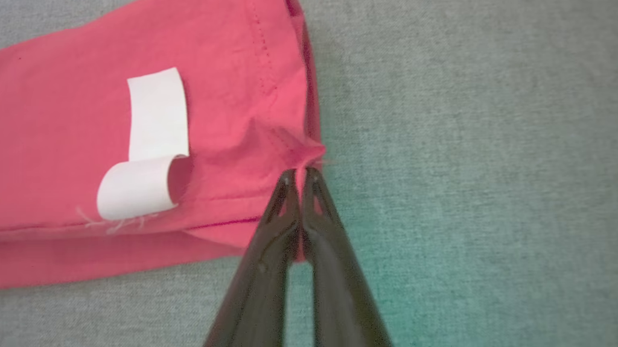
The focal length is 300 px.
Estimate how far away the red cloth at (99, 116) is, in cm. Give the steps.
Physical size ≈ 12.3 cm
Endpoints: (84, 25), (127, 272)
Size in the image = √((127 - 84)² + (272 - 25)²) = 251 px
Distance from the camera = focal length × physical size / size in the image = 300 × 12.3 / 251 = 14.7 cm
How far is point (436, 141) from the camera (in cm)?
13.2
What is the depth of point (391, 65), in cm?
14.3
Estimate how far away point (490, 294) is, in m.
0.12
